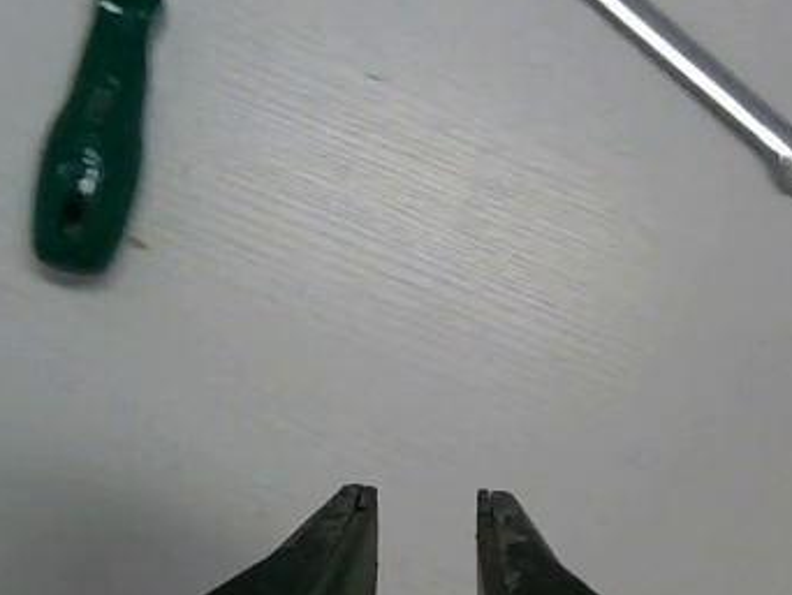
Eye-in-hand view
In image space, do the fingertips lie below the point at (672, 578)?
No.
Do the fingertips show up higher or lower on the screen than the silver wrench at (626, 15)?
The fingertips are lower in the picture.
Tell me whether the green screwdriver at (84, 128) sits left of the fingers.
yes
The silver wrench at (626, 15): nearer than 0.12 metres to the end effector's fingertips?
no
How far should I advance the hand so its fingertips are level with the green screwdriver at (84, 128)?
0.163 metres ahead.
